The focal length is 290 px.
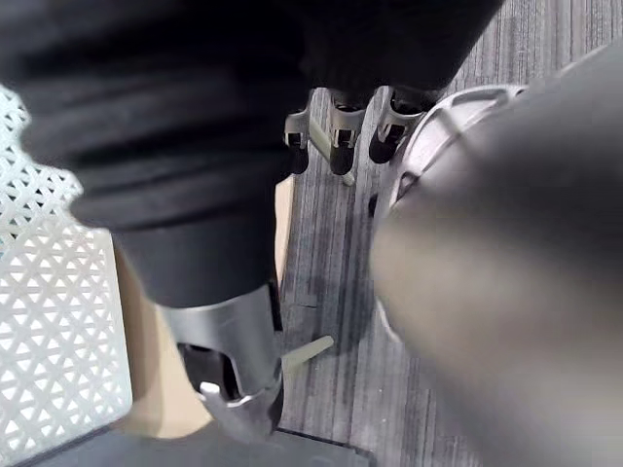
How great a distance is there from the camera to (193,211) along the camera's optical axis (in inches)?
2.00

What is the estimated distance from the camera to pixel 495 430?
2.20 inches

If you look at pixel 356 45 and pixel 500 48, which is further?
pixel 500 48

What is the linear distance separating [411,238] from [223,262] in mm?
80

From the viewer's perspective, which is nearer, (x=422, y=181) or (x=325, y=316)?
(x=422, y=181)

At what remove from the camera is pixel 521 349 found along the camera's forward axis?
0.05 m

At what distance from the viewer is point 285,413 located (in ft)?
2.05

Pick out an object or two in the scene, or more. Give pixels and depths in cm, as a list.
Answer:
- dark ribbed cover (146, 97): 4.4 cm

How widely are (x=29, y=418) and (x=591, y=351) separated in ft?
0.90

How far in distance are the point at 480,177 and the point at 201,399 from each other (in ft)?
0.27

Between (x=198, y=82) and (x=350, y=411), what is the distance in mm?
649

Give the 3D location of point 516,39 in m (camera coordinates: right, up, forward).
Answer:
(0.388, 0.372, 0.535)

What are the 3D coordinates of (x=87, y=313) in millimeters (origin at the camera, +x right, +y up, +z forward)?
(-155, -50, 213)

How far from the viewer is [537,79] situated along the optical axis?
0.52m

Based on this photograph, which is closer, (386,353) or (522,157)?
(522,157)

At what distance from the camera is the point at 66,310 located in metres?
0.20

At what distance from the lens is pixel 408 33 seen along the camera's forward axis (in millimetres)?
67

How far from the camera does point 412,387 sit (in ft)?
1.78
